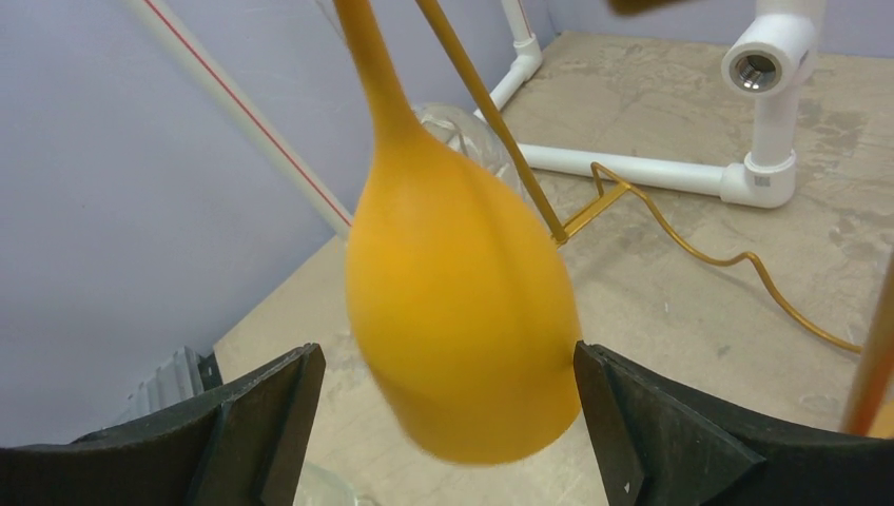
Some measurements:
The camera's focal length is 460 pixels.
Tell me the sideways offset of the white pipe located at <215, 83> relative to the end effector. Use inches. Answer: Left: 7.7 inches
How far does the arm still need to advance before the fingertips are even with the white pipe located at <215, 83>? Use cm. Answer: 28.1 centimetres
